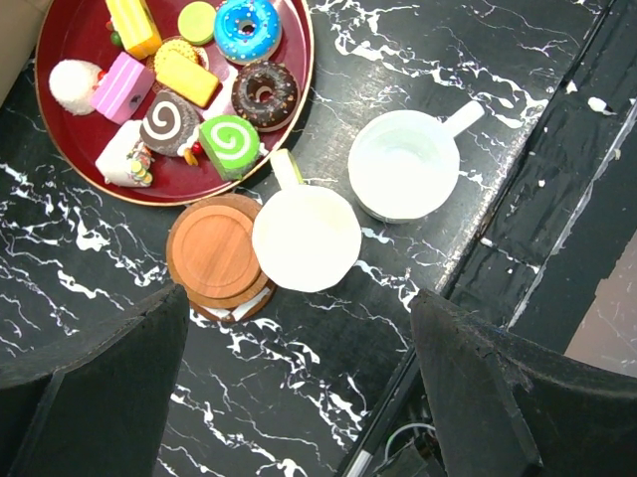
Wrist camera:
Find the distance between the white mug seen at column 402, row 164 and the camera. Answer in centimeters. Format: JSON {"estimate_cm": 34.7}
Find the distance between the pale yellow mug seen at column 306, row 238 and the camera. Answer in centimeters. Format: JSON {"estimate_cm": 33.0}
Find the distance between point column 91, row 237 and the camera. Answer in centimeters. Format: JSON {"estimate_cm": 46.5}
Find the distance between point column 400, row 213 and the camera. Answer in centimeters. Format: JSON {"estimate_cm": 34.5}
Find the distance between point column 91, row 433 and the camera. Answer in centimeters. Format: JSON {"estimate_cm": 8.1}
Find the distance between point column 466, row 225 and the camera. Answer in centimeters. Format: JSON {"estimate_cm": 42.6}
